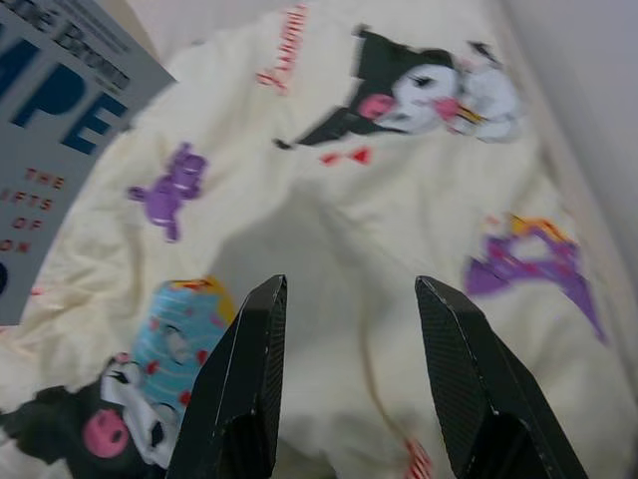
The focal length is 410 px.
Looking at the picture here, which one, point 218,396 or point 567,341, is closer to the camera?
point 218,396

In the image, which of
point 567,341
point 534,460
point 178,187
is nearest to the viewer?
point 534,460

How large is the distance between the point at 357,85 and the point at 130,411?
1.332ft

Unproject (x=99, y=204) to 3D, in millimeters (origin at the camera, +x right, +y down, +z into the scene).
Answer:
(-243, -40, 472)

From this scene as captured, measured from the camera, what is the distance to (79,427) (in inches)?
13.61

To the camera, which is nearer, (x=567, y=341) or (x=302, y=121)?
(x=567, y=341)

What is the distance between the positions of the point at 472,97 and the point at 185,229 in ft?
1.083

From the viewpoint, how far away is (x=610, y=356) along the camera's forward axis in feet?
0.932

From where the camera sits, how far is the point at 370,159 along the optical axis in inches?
15.67

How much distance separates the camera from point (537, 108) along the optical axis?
1.446 ft

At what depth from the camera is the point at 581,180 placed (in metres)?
0.420

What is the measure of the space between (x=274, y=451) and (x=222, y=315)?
0.260m

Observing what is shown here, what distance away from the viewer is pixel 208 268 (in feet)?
1.272

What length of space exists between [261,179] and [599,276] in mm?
319

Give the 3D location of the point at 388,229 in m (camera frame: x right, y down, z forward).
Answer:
(0.066, -0.009, 0.367)

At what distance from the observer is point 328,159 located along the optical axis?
41.9cm

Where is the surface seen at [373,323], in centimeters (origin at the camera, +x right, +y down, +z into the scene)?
(4.7, 6.6, 32.3)

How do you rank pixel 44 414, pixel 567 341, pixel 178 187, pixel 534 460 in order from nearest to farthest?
1. pixel 534 460
2. pixel 567 341
3. pixel 44 414
4. pixel 178 187

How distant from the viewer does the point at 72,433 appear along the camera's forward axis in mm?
344

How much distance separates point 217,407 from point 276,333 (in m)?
0.025

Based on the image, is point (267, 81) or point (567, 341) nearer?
point (567, 341)

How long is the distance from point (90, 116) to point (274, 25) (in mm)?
426

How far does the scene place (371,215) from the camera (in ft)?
1.241
